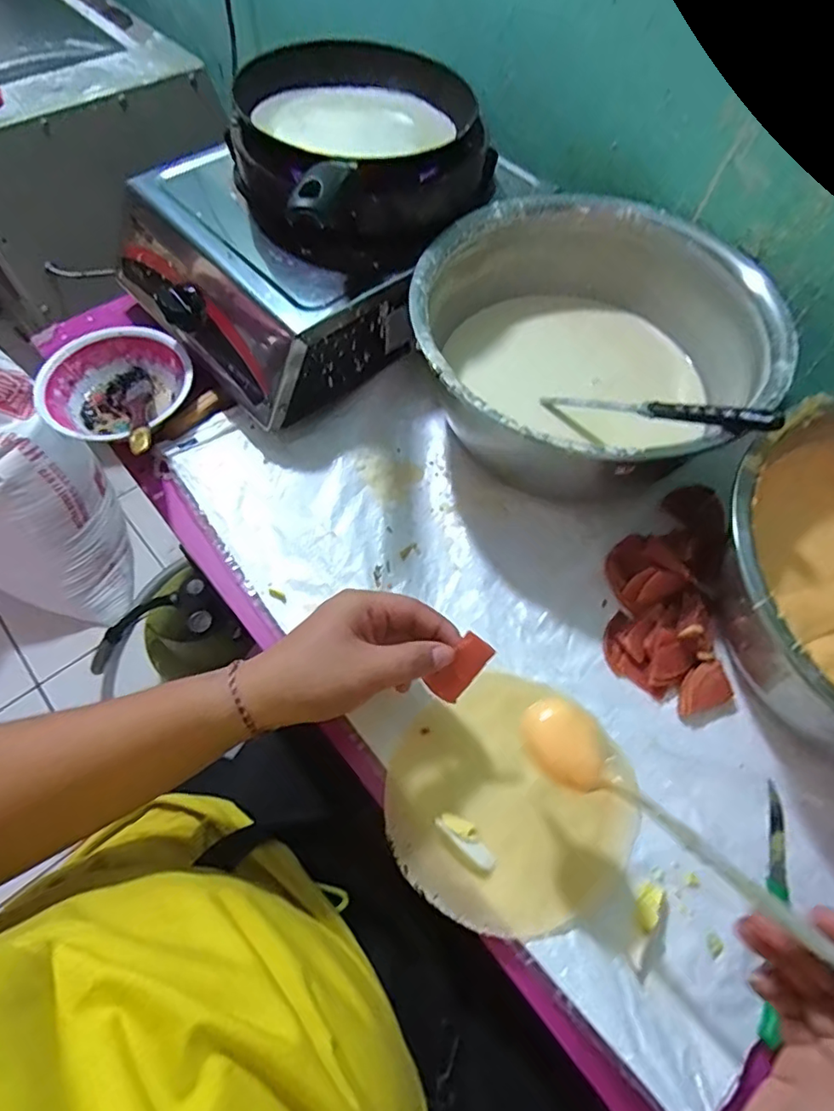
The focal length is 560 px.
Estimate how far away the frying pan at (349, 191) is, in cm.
52.0
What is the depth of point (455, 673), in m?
0.373
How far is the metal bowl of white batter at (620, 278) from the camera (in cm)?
50.5
